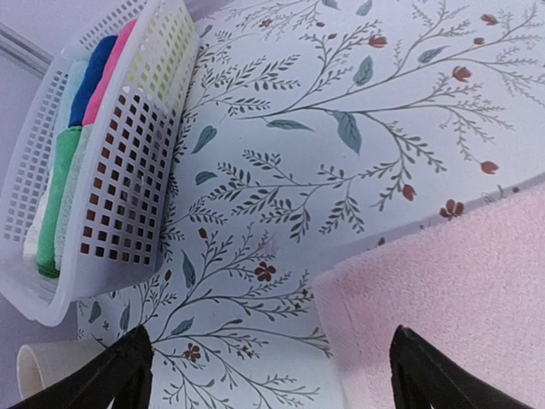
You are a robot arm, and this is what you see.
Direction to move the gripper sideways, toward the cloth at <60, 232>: left.
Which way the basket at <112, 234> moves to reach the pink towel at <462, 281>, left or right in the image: right.
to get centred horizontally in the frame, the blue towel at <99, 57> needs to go right.
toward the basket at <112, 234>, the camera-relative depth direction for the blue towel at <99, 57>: closer
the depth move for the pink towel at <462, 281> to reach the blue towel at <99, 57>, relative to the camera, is farther
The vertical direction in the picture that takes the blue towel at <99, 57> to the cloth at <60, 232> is down.
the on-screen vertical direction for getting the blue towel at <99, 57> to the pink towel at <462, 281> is down
